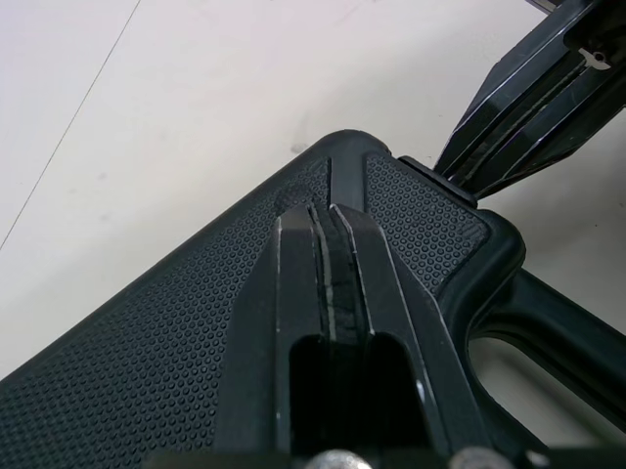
Question: I'm wondering how far the surface at column 251, row 239 is from the surface at column 599, row 388.
A) 10.0 cm B) 14.0 cm C) 19.6 cm
Answer: A

Question: Is the surface at column 381, row 167 less than 20 cm out from the lens?
A) Yes B) No
Answer: A

Question: Compute the depth of the surface at column 76, row 219 in camera coordinates.
A) 31.7 cm B) 18.7 cm C) 6.5 cm D) 11.1 cm
Answer: B

Question: Is the distance from the camera to the surface at column 264, row 296 greater than the distance to the surface at column 599, row 388?
A) Yes B) No
Answer: B

Question: Does the surface at column 201, row 255 sit beyond the 5 cm mark from the camera?
A) Yes B) No
Answer: A

Question: How far away from the viewer does the surface at column 251, row 239 sit?
A) 11.5 cm B) 23.9 cm
Answer: A

Question: Roughly how far is the surface at column 381, row 167 from the surface at column 201, row 255 in the actual scene?
A) 6.0 cm B) 11.6 cm
Answer: A

Question: Please report the distance between the lens and the surface at column 170, row 420.
A) 8.7 cm B) 4.4 cm
Answer: A

